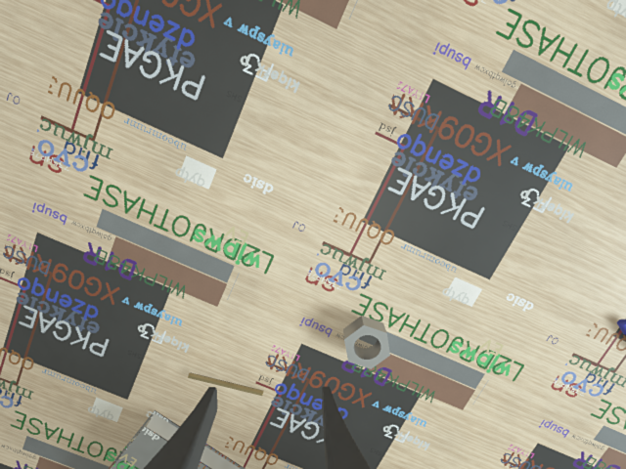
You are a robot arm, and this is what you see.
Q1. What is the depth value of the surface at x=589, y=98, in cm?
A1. roughly 27.2cm

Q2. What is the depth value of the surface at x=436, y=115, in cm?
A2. roughly 27.7cm

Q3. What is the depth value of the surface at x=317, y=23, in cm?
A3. roughly 26.5cm

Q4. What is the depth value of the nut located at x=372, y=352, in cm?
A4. roughly 31.1cm

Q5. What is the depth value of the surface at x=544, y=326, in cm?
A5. roughly 31.3cm

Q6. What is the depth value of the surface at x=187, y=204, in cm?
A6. roughly 29.5cm

